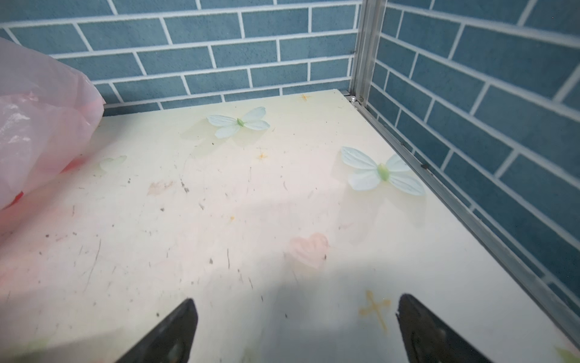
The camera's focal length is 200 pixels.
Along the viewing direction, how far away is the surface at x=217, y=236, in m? about 0.20 metres
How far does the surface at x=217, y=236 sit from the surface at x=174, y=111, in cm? about 30 centimetres
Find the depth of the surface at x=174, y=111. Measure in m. about 0.39 metres
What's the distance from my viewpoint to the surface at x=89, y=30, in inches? about 13 inches
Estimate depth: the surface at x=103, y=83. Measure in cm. about 37 centimetres
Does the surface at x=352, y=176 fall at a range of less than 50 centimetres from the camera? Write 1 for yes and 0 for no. 1
